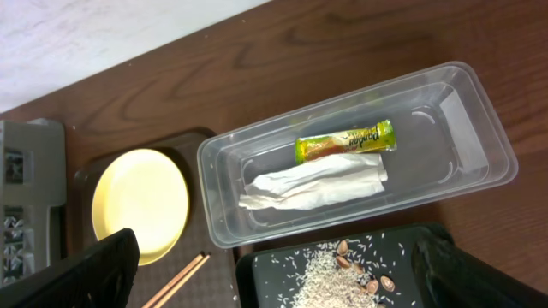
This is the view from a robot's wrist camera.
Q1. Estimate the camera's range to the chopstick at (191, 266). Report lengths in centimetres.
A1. Approx. 42.6 centimetres

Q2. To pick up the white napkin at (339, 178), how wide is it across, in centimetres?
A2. Approx. 6.0 centimetres

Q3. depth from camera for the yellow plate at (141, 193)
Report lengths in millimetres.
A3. Approx. 473 millimetres

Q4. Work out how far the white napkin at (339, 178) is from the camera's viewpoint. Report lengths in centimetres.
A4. Approx. 35.9 centimetres

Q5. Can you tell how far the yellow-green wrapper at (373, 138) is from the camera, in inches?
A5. Approx. 14.3 inches

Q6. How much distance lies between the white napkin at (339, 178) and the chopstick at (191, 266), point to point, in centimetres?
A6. Approx. 26.3 centimetres

